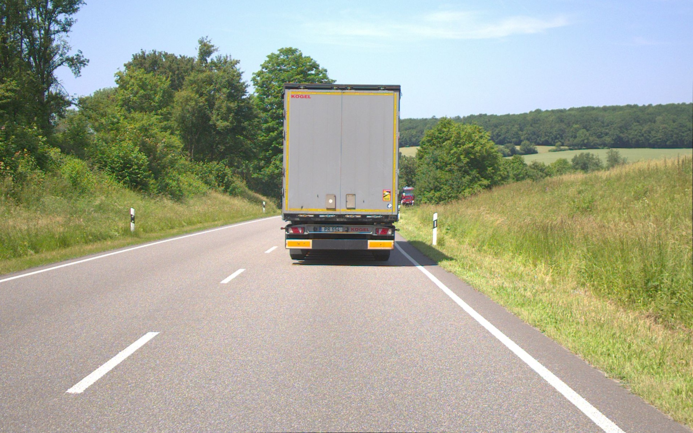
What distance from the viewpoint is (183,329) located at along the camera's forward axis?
552 inches

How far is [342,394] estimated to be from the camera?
951cm

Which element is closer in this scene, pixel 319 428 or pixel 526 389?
pixel 319 428

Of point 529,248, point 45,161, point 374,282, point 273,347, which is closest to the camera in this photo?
point 273,347

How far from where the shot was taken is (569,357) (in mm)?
11896

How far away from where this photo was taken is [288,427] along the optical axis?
8.19 meters

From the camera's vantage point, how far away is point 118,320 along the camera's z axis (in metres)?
14.9

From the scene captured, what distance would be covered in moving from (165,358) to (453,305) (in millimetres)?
6928

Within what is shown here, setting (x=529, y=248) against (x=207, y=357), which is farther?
(x=529, y=248)

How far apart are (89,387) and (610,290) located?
35.9 feet

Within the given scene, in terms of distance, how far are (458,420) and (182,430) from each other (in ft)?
6.21

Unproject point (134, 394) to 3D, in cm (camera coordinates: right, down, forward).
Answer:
(-158, 137, 937)

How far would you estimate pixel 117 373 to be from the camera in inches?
412

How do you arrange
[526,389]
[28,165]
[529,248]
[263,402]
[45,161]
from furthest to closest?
[45,161], [28,165], [529,248], [526,389], [263,402]

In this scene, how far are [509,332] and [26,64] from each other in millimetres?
52436

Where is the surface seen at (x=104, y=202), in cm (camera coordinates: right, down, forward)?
(-1020, -41, 5267)

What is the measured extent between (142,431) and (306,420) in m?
1.13

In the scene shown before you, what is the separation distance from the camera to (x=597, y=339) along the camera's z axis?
12.9 m

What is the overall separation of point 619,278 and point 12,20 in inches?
1990

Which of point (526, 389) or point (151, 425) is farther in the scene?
point (526, 389)

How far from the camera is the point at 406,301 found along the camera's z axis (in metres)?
18.1

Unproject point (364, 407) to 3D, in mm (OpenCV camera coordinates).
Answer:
(144, 1407, 8952)

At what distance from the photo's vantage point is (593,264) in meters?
21.6
